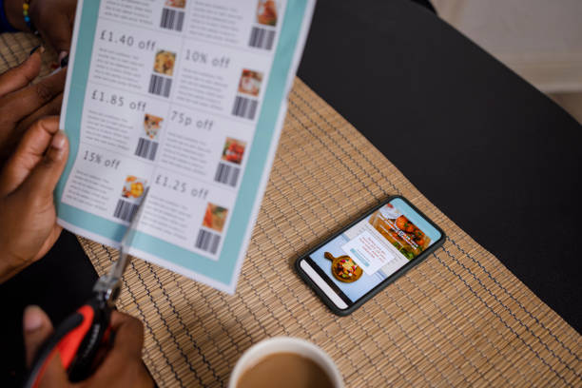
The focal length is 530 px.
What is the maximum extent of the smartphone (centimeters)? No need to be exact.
Maybe 14cm.
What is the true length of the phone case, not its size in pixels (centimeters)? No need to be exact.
Best guess, 13cm.
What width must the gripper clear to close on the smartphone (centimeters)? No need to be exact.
About 7cm across.
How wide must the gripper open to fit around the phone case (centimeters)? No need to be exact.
Best guess: 7cm.
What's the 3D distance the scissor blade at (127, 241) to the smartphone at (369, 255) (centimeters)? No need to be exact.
roughly 23cm
